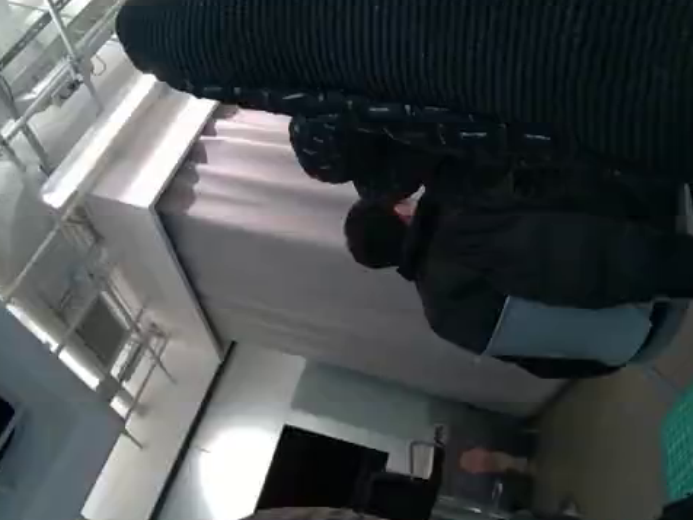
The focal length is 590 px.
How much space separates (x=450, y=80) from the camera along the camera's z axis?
0.205 ft

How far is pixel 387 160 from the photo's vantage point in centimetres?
10.4

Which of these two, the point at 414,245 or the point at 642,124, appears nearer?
the point at 642,124

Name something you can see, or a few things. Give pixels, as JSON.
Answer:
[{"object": "seated person", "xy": [504, 264]}]

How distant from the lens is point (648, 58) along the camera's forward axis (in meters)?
0.05

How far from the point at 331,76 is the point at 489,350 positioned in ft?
3.69

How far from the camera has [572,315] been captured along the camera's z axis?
1.10 m

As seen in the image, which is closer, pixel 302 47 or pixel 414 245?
pixel 302 47

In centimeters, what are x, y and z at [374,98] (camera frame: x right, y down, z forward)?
(0.3, -1.9, 6.8)

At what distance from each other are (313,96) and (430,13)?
18 millimetres

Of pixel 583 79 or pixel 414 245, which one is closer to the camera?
pixel 583 79

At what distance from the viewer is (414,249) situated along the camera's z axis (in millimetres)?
1174

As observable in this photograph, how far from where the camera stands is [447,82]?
6.3 centimetres

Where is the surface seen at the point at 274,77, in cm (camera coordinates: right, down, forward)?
(-0.9, -2.2, 7.3)

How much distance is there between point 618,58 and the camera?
55 millimetres

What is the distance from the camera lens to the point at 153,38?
0.08m
